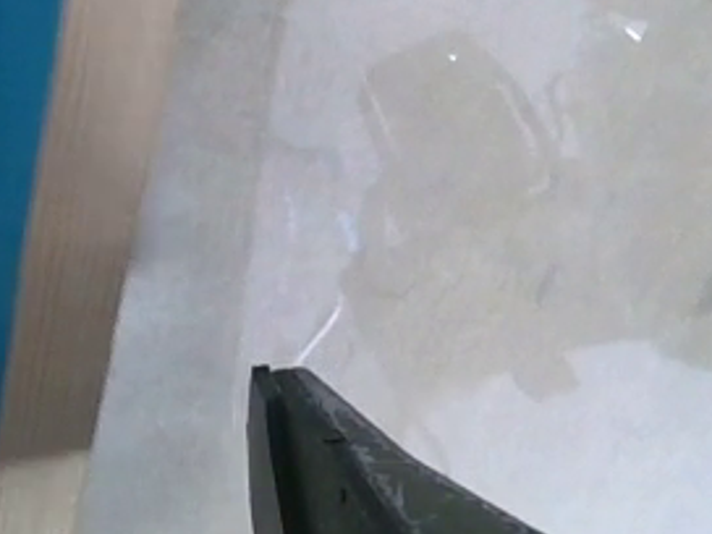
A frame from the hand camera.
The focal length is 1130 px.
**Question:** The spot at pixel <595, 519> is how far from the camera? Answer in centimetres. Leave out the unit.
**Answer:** 27.5

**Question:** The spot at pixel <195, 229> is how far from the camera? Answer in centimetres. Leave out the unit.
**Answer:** 16.6

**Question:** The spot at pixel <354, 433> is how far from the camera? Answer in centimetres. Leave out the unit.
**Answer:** 11.9

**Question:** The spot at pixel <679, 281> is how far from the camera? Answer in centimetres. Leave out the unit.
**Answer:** 25.4

